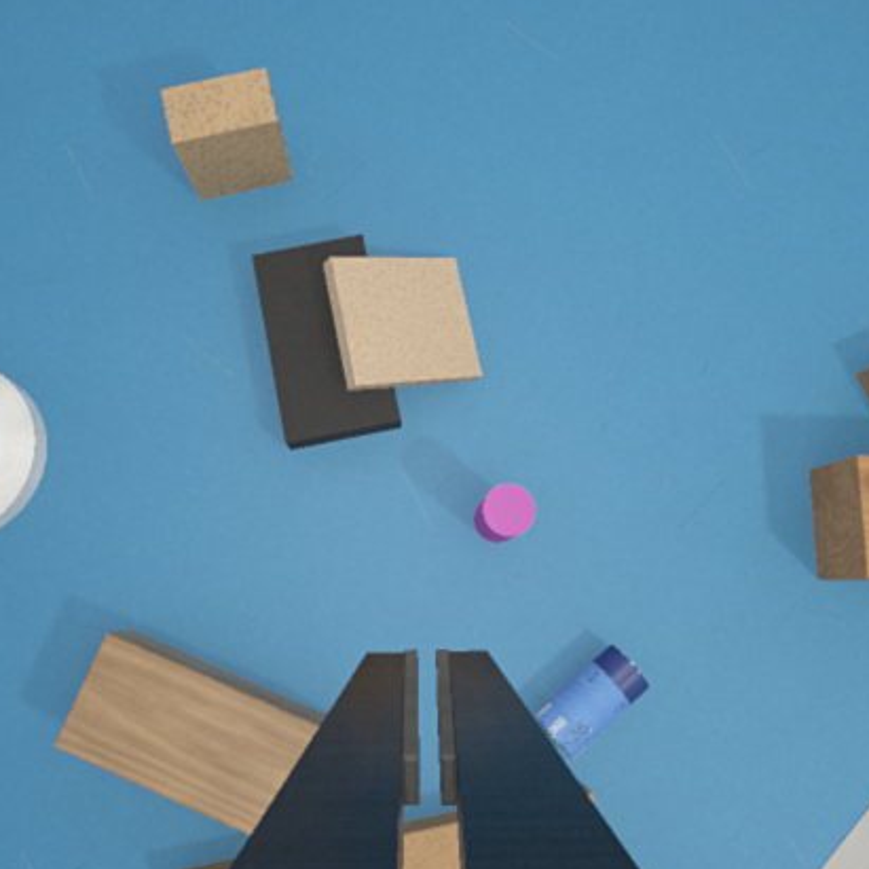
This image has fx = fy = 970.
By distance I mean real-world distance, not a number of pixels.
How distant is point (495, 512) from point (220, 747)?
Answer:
160mm.
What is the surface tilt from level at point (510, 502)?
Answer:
0 degrees.
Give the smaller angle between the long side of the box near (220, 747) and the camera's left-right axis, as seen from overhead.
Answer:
22 degrees.
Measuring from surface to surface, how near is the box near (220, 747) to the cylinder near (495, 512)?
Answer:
112mm.
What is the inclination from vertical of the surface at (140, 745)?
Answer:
90 degrees.
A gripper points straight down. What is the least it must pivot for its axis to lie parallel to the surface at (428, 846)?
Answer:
90 degrees.
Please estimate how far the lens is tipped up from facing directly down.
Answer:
9 degrees.
